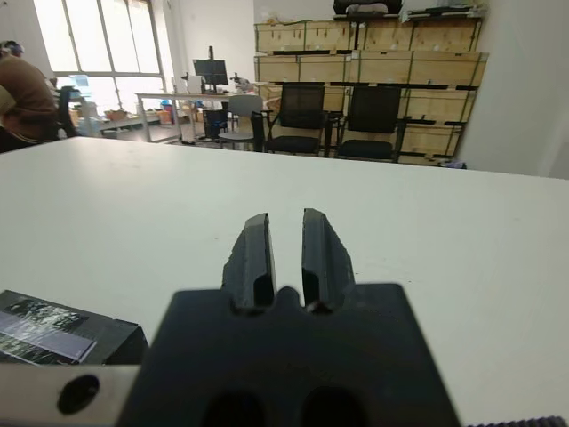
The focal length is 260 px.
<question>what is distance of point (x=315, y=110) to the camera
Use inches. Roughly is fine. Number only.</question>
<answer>99</answer>
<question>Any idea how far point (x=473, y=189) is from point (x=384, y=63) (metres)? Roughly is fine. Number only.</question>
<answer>2.44</answer>
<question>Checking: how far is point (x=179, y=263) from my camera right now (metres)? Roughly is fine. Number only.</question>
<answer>0.25</answer>
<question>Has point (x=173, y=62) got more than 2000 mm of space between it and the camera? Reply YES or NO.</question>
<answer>YES</answer>
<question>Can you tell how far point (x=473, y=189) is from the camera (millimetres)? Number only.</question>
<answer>437</answer>
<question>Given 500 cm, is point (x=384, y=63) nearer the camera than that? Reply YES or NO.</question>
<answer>YES</answer>
